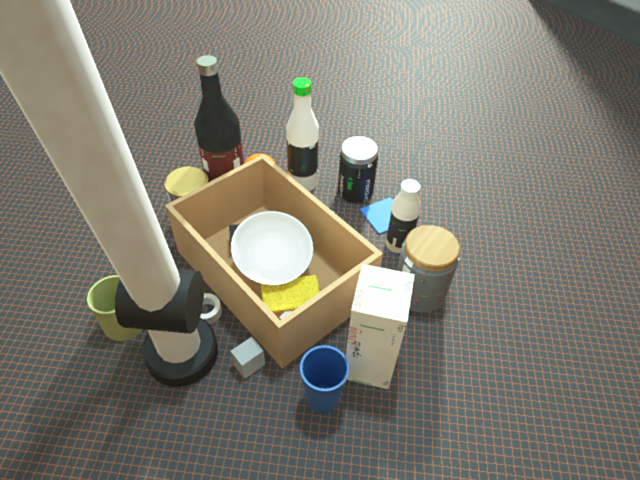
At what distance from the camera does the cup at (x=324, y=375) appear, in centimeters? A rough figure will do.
I'd estimate 75 centimeters.
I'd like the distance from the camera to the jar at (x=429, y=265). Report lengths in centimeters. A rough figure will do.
About 77 centimeters.
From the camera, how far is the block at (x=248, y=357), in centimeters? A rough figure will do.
Depth: 75 centimeters.
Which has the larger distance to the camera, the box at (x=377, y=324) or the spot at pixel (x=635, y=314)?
The spot at pixel (x=635, y=314) is deeper.
